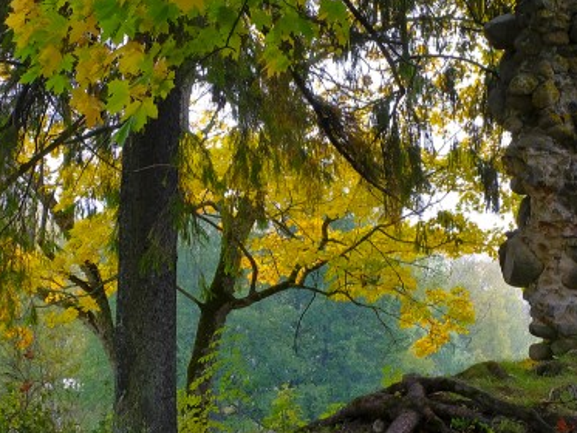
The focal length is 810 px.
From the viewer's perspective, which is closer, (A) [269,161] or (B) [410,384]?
(B) [410,384]

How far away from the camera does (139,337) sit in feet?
18.2

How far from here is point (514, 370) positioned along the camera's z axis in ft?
21.7

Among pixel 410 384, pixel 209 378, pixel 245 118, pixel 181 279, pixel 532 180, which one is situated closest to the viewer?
pixel 410 384

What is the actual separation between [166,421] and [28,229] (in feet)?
5.29

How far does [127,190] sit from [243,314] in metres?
24.0

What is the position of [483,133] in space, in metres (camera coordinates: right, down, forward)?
(1.73, -0.73, 7.11)

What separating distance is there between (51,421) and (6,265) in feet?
4.09

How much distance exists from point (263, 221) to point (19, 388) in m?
2.12

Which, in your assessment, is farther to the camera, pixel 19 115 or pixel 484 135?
pixel 484 135

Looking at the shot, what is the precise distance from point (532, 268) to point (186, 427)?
3553 millimetres

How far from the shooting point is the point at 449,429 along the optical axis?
4243 mm

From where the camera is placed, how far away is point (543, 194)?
22.4 feet

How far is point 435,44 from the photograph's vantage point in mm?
6633

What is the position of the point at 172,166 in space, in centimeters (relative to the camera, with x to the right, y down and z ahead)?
(-77, -34, 555)

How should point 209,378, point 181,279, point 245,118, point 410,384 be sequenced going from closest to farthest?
point 410,384
point 245,118
point 209,378
point 181,279

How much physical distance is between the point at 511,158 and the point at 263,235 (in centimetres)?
276

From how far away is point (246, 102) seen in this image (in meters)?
5.56

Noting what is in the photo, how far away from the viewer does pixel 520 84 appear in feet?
22.4

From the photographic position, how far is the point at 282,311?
29.1 m

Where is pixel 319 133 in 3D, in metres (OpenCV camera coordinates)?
(0.27, -0.69, 6.72)

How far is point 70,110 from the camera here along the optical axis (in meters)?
5.60

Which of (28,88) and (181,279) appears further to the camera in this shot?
(181,279)
